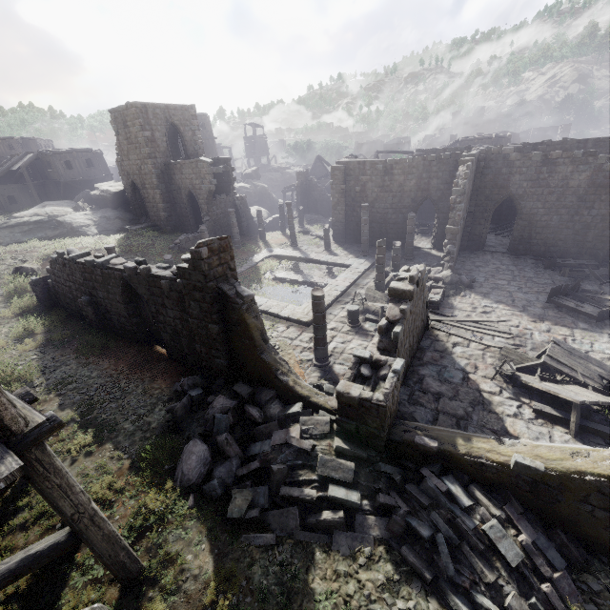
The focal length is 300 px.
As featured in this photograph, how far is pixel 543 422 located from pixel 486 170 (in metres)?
17.6

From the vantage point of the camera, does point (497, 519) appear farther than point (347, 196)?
No

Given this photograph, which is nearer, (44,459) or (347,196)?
(44,459)

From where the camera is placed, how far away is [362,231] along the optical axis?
78.1 ft

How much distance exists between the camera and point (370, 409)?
764cm

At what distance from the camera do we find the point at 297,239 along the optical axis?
30.0m

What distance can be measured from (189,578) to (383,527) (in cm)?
424

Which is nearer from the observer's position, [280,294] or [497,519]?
[497,519]

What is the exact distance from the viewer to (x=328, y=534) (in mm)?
6941

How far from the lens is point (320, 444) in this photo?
826 cm

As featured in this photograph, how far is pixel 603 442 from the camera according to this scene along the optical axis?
28.6 ft

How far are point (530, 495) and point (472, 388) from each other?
4367 millimetres

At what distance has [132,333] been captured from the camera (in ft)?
46.9

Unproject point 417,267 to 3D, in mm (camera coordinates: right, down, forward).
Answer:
(4001, -1334, 10805)

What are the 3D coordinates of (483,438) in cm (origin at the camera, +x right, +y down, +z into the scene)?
(436, 327, 744)

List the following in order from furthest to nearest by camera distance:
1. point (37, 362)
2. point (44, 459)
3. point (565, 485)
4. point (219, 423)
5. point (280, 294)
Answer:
point (280, 294), point (37, 362), point (219, 423), point (565, 485), point (44, 459)

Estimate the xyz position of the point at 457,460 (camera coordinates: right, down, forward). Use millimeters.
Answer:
(3724, 3794, 7426)

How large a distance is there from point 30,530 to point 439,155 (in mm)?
26754

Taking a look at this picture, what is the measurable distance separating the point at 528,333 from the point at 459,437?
867 cm

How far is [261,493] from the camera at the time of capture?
748 cm

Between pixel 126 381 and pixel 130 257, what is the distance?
14514 mm

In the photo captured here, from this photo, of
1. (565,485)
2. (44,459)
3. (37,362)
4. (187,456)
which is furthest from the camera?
(37,362)

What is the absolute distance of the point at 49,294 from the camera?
1748 centimetres
